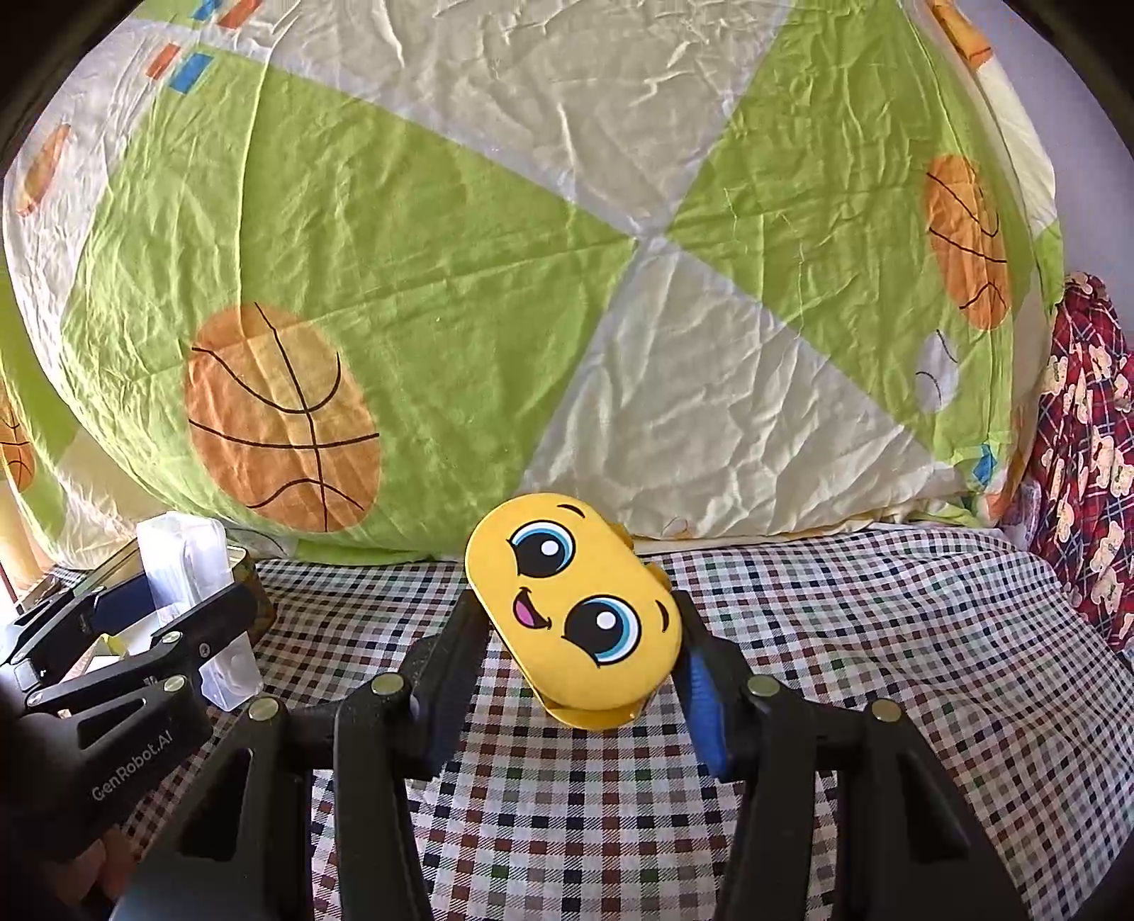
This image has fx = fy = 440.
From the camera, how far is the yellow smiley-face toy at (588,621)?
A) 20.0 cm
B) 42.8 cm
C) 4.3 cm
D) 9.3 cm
D

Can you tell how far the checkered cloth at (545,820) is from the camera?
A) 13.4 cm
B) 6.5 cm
A

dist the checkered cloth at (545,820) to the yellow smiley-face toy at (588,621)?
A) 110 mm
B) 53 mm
A

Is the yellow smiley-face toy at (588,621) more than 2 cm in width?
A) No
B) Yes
B

